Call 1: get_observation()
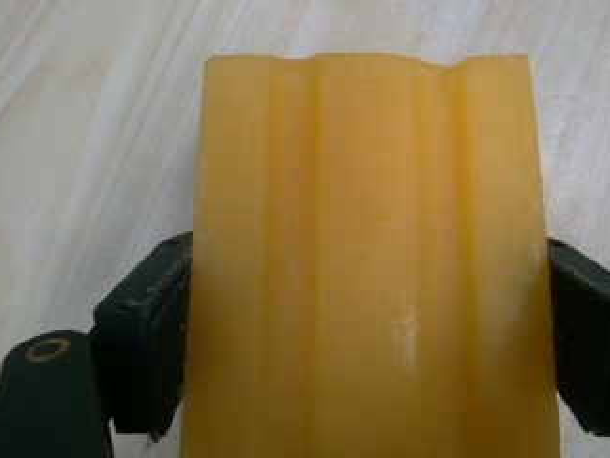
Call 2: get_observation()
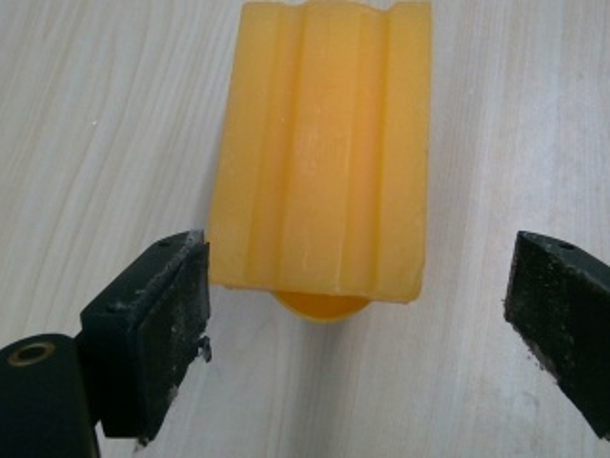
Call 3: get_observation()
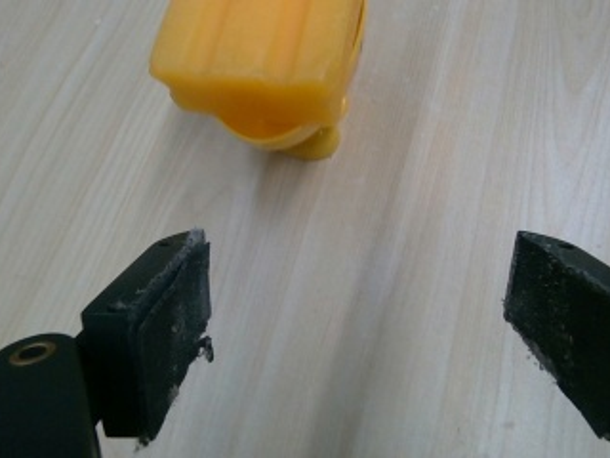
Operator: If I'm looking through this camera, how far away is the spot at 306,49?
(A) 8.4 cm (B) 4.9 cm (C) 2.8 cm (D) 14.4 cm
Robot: D
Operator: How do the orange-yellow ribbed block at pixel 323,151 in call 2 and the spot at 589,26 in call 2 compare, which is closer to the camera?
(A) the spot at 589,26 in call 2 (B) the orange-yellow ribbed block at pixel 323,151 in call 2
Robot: B
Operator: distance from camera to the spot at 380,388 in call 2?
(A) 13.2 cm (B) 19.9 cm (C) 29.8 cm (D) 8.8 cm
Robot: B
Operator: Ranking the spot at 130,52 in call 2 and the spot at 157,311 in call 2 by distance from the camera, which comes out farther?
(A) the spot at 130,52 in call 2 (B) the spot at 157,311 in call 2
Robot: A
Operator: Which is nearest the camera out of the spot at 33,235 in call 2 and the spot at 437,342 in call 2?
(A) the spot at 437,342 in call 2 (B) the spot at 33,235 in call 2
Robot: A
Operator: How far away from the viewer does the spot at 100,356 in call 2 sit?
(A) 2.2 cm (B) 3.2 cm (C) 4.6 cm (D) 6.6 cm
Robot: D
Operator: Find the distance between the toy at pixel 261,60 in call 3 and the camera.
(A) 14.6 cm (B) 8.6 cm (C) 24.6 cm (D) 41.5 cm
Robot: A
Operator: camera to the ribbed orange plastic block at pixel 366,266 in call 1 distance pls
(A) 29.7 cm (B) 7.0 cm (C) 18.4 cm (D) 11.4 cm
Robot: B
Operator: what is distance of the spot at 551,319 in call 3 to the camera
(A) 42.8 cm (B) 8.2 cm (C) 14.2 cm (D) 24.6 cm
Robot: B
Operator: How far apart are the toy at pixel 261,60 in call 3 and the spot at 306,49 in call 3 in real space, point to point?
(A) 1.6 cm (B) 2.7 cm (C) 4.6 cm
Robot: A
